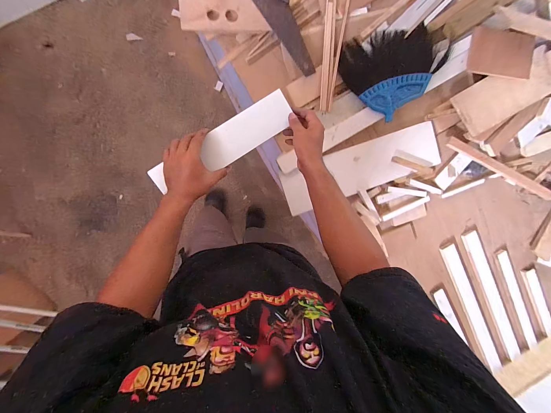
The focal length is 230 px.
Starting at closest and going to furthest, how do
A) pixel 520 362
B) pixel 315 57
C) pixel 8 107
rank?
pixel 315 57, pixel 520 362, pixel 8 107

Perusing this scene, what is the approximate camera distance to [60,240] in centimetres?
131.4

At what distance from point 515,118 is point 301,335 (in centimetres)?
96.7

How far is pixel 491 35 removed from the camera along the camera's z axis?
0.723 meters

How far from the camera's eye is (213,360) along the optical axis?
24.8cm

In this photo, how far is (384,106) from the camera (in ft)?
2.344

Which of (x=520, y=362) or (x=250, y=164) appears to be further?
(x=250, y=164)

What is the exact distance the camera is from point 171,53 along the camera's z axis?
4.162 feet

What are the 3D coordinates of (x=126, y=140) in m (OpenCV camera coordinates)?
(-0.871, -0.388, 1.369)

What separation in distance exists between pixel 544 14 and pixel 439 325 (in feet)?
3.519

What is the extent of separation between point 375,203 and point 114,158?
4.696 feet

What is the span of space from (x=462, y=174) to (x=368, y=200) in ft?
1.178

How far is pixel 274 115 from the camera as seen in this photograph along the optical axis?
511 millimetres

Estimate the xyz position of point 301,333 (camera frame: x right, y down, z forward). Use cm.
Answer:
(3.1, 15.3, 28.0)

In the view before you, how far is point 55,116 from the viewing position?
47.70 inches

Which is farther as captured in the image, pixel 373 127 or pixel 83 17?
pixel 83 17

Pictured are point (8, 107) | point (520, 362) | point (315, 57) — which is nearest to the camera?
point (315, 57)

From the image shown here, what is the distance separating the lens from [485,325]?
2.802ft

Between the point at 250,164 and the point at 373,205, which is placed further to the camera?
the point at 250,164

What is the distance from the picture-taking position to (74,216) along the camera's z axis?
1335 mm

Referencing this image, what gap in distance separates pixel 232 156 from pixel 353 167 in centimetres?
41.1

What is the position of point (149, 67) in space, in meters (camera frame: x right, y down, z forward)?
(-0.686, -0.759, 1.279)

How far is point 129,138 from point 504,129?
5.616 ft
